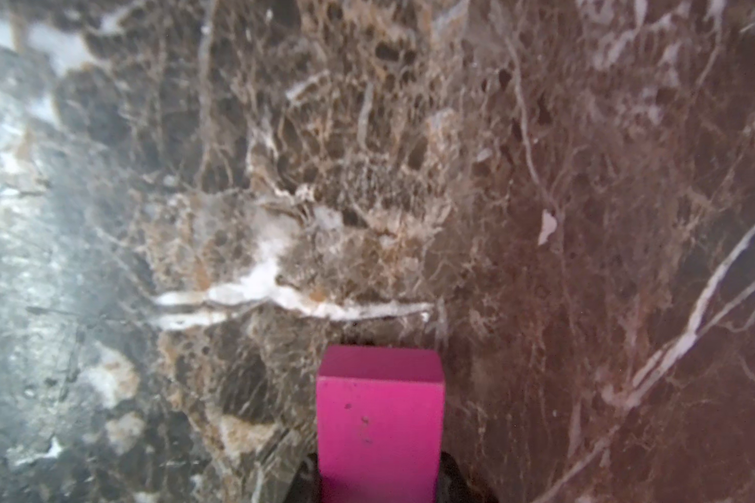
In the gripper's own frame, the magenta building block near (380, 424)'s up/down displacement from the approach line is 2 cm up.
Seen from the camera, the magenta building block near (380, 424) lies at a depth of 8 cm.
